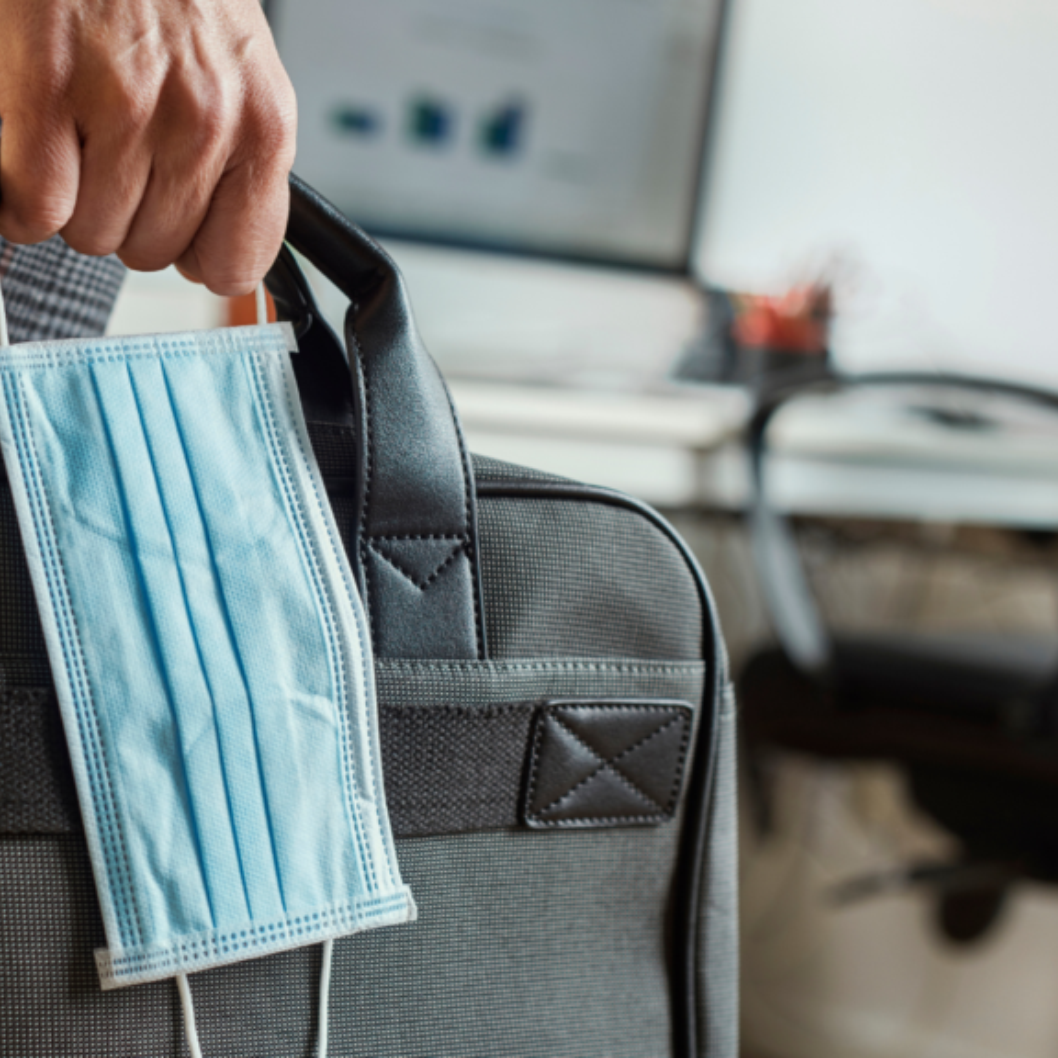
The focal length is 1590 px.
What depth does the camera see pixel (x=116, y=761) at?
0.426 m.
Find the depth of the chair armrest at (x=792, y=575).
1.075 m.
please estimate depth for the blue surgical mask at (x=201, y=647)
0.441 m.
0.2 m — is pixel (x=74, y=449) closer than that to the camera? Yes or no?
No.
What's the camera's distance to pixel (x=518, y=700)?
0.478 m.
